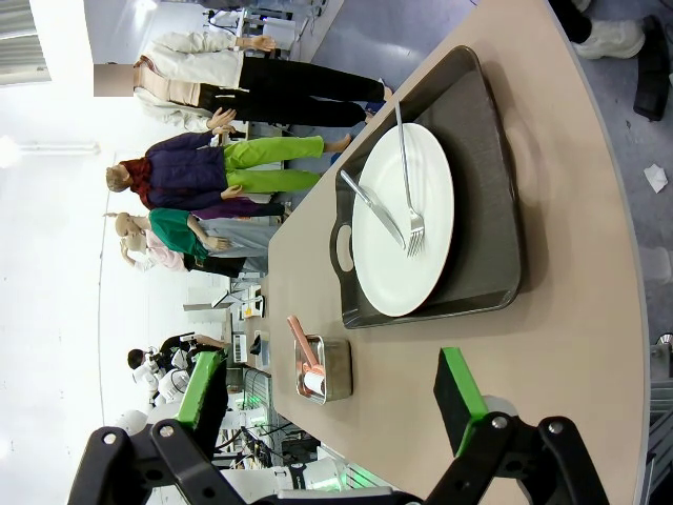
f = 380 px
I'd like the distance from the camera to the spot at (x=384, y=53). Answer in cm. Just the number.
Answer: 218
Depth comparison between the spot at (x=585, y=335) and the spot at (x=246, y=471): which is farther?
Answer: spot at (x=246, y=471)
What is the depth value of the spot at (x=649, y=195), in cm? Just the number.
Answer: 85
